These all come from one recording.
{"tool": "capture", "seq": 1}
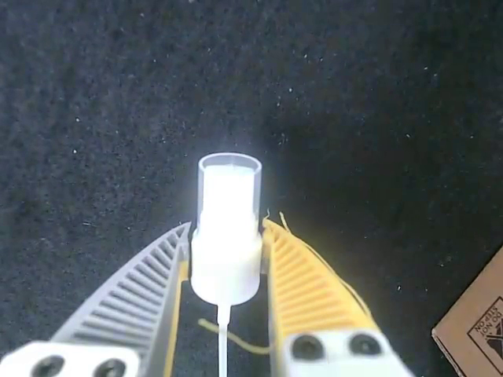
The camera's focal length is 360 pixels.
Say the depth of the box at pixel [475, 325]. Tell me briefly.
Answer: I'd estimate 0.154 metres.
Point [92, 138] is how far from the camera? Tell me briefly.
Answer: The depth is 0.136 metres.
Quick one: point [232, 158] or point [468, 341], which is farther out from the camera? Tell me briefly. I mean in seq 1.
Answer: That would be point [468, 341].
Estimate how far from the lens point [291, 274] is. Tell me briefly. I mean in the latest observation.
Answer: I'd estimate 0.104 metres.
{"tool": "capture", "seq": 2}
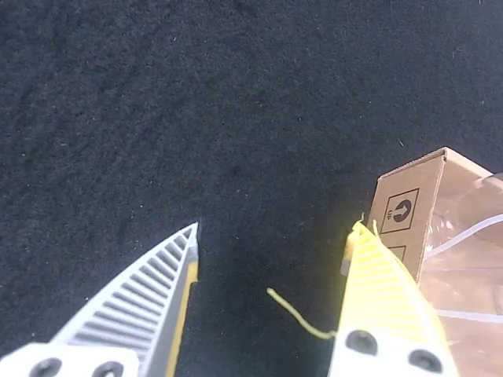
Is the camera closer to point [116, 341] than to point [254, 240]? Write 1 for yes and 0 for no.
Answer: 1
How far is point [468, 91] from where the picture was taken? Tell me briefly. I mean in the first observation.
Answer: The depth is 0.135 metres.
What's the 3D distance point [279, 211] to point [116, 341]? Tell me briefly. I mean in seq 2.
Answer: Somewhere around 0.122 metres.
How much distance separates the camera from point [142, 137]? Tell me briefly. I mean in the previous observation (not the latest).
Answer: I'd estimate 0.136 metres.
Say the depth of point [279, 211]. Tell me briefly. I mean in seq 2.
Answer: Around 0.193 metres.
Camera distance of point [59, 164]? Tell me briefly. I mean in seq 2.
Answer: It's about 0.167 metres away.
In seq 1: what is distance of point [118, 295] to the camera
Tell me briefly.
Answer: Point [118, 295] sits about 0.091 metres away.
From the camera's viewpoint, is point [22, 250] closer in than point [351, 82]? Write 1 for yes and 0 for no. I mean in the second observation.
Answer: 1
